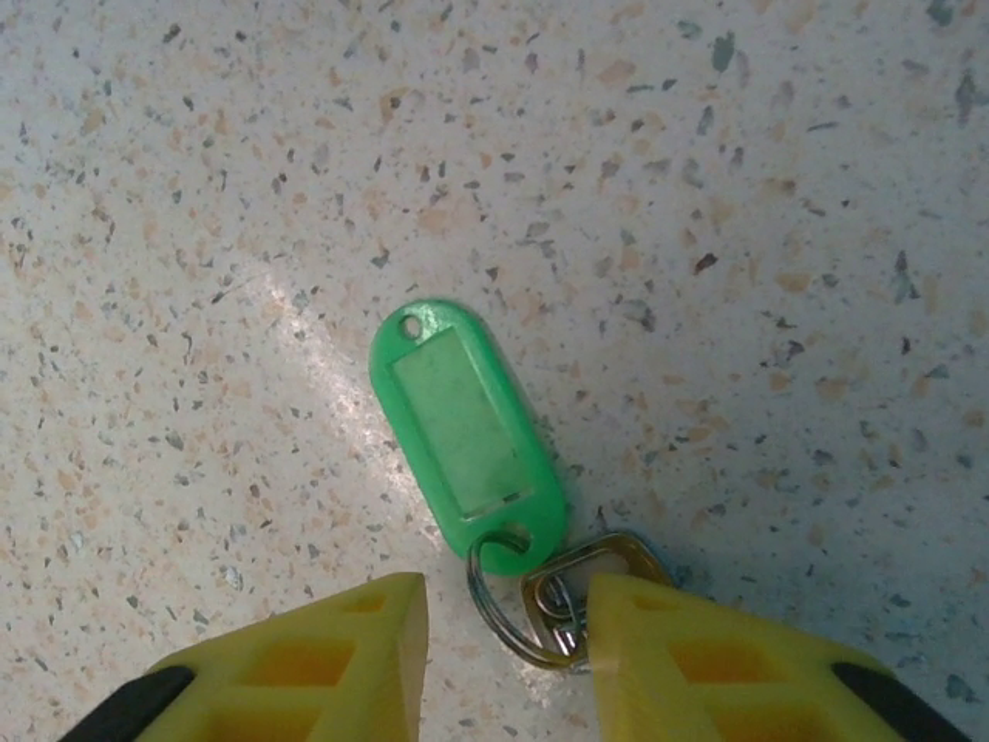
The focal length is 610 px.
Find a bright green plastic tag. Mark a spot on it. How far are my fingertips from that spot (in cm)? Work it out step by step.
Where the fingertips would meet: at (505, 601), depth ≈ 9.3 cm
Bright green plastic tag: at (448, 394), depth ≈ 10.2 cm
Forward = object depth - fingertip depth = 10.2 - 9.3 = 0.9 cm
Right of the fingertips ≈ -0.9 cm
Down from the fingertips ≈ -3.2 cm
Distance = √(forward² + right² + down²) = √(0.9² + (-0.9)² + (-3.2)²) = 3.4 cm
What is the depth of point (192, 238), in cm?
11.4
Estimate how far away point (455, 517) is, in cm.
10.4
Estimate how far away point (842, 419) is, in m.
0.09
